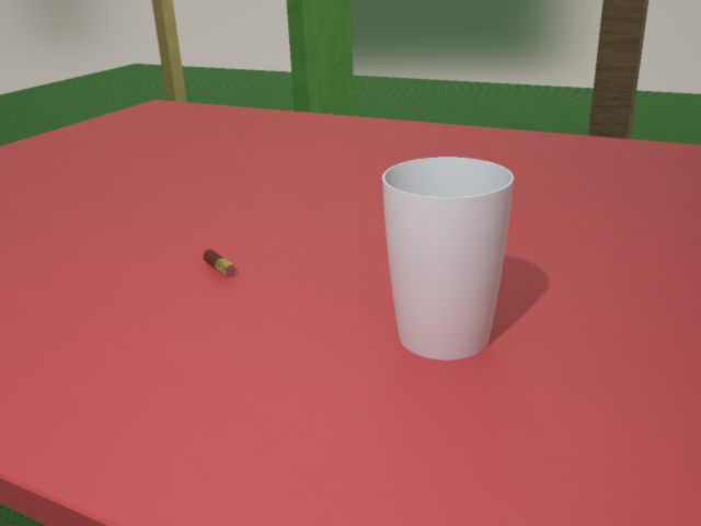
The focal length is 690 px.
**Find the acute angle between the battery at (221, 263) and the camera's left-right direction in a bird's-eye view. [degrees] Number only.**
54

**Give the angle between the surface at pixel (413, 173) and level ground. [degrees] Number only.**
89

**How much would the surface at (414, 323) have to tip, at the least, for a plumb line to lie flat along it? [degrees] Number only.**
7

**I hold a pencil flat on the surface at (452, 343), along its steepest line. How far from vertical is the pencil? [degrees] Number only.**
7

